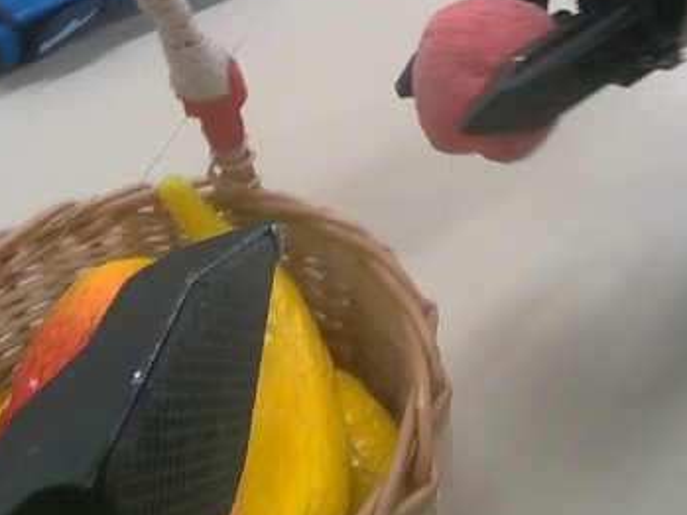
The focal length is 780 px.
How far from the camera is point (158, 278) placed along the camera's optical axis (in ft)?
0.264

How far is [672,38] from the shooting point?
0.847 ft

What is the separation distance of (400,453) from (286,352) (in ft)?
0.238

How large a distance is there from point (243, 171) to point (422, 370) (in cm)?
11.6

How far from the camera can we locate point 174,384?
0.071 m

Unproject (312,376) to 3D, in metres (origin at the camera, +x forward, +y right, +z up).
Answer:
(0.277, -0.010, -0.041)

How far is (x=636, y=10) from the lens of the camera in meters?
0.245

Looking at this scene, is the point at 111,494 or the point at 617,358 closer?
the point at 111,494

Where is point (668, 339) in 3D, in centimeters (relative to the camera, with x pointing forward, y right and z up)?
(36.8, 15.8, -4.1)

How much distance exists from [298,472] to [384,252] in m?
0.080

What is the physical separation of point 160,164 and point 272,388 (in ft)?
0.977

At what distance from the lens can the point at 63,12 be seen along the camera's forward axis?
655 millimetres

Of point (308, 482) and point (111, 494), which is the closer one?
point (111, 494)

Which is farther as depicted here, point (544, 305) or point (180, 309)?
point (544, 305)

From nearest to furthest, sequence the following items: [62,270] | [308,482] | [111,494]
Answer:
[111,494] → [308,482] → [62,270]

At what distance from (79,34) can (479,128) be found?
0.525m

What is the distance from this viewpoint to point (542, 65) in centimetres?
24.5

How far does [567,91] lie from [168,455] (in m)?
0.217

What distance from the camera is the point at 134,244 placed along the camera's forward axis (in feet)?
1.130

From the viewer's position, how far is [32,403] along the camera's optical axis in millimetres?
67

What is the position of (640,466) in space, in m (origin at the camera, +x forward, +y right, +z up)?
(0.323, 0.125, -0.089)

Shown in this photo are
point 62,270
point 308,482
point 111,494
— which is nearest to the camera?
point 111,494

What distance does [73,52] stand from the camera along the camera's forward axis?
26.11 inches
